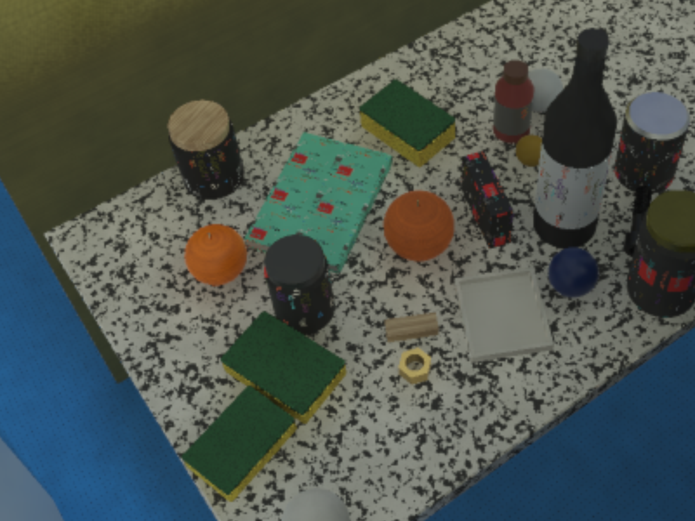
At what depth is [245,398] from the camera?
107.6cm

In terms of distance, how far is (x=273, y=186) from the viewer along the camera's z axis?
1.245 m

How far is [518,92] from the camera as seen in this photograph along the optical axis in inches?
47.46

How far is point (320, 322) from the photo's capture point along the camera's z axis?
3.692ft

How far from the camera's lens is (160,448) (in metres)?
1.748

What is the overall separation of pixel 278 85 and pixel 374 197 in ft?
1.195

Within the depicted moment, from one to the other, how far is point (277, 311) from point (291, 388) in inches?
3.58

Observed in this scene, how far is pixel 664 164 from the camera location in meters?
1.161

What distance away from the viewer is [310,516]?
956 mm

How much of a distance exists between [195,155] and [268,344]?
9.65 inches

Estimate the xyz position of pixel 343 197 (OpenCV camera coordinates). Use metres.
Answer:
(-0.005, -0.077, 1.227)

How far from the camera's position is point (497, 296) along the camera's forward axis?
1.146 m

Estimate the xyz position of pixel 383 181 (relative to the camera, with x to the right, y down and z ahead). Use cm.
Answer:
(4.4, -9.8, 125.2)

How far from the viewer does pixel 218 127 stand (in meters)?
1.183

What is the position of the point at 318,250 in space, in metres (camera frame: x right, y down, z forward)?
(-0.030, -0.010, 1.072)
